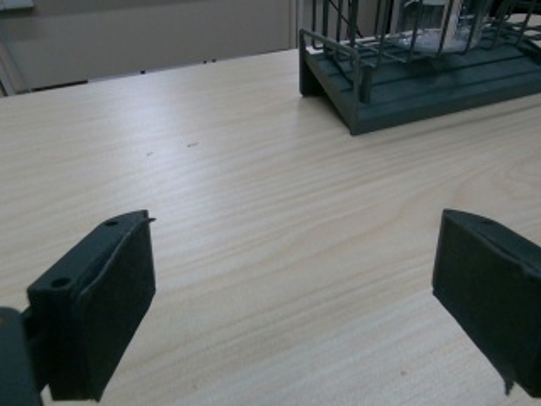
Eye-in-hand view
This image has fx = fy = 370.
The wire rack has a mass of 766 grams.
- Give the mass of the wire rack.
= 766 grams
- The basket at (x=448, y=80) — depth? Answer in inches. Number only.
= 12.4
- Point (x=491, y=27) from the basket at (x=448, y=80), distance? Answer in inches. Number only.
= 4.3
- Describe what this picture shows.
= Two dark gripper fingers are open above a light wood-grain tabletop, with a dark wire rack on a slatted base holding a clear item at the upper right.
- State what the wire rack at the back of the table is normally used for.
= Holding or drying dishes
